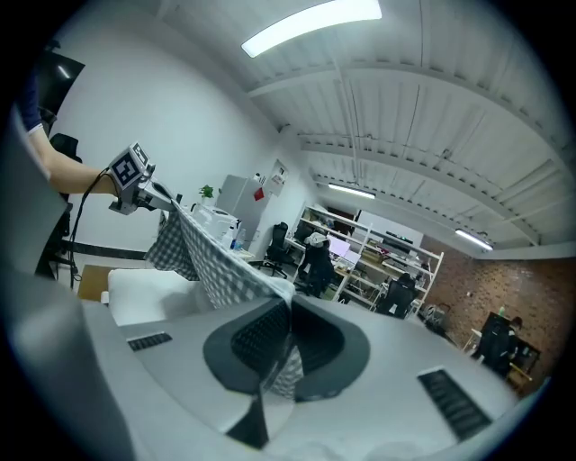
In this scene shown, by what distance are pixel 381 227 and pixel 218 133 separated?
5.716 meters

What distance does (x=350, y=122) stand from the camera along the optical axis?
133.7 centimetres

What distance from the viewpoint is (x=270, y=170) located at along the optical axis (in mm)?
2241

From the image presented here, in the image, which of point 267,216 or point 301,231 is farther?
point 301,231

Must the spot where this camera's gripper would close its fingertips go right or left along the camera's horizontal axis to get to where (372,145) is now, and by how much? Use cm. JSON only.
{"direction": "right", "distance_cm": 134.5}

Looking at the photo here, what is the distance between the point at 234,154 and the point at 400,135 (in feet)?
7.801

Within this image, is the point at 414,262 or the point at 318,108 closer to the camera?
the point at 318,108

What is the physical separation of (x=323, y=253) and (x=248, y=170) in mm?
1831

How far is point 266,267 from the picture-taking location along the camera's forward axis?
292.4 centimetres

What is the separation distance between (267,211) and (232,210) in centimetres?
102.6

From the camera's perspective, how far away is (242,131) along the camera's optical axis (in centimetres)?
171.6

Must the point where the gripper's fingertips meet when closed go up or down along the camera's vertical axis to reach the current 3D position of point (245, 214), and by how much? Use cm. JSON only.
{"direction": "up", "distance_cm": 25.7}

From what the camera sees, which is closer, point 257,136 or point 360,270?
point 257,136

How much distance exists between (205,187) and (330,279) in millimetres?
2143

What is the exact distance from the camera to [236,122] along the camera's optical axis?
1576 mm

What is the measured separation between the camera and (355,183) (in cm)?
263.5

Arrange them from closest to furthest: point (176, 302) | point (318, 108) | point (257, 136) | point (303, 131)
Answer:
point (176, 302) → point (318, 108) → point (257, 136) → point (303, 131)

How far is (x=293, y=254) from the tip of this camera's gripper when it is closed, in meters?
3.574

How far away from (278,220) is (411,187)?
2955 millimetres

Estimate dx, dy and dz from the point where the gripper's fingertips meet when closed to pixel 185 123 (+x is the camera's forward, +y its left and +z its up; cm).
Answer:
(100.4, 121.8, 130.5)

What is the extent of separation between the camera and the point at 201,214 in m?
1.099

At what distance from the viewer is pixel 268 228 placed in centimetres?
279.6

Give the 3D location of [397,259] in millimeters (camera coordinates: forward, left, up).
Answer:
(2669, -2538, -705)

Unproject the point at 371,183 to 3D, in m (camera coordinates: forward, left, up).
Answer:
(2.937, -1.998, 1.148)

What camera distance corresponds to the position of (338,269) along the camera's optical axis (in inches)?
94.69

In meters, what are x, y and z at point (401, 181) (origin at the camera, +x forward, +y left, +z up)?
(2.196, -2.269, 0.984)

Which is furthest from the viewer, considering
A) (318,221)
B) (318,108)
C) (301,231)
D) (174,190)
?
(318,221)
